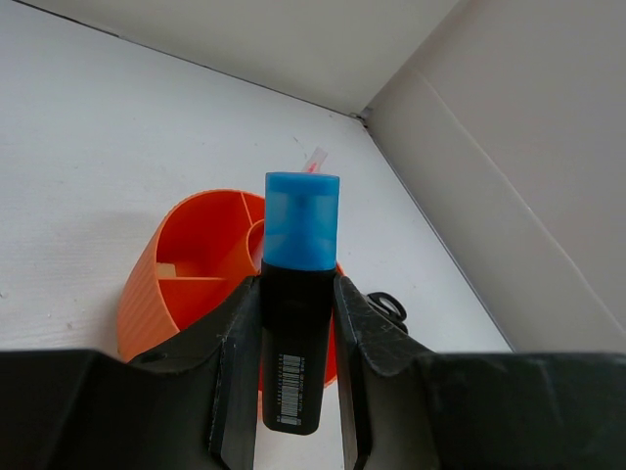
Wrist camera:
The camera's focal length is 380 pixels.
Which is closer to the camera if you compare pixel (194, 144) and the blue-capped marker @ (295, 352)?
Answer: blue-capped marker @ (295, 352)
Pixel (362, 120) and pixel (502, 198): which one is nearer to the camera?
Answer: pixel (502, 198)
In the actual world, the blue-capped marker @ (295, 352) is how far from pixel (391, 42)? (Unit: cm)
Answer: 71.3
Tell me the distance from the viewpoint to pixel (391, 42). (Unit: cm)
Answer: 70.6
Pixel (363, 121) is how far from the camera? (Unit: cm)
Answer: 88.3
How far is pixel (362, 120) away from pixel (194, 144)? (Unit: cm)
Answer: 53.6
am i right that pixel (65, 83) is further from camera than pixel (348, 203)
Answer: no
